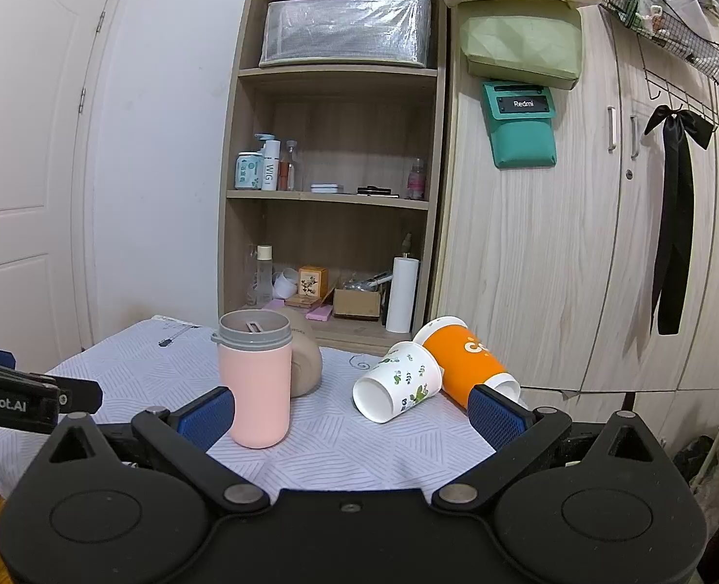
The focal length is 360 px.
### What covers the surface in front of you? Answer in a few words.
A white patterned cloth

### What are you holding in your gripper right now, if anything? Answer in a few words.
Nothing, it's empty

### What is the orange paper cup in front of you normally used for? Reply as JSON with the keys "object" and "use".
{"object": "orange paper cup", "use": "holding drinks"}

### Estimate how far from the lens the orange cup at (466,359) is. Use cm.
38 centimetres

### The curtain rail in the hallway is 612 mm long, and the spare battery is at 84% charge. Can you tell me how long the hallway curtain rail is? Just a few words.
612 mm

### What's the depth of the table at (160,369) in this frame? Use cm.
39 centimetres

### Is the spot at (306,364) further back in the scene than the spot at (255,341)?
yep

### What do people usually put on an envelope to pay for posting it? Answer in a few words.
A postage stamp

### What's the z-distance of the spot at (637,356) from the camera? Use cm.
67 centimetres

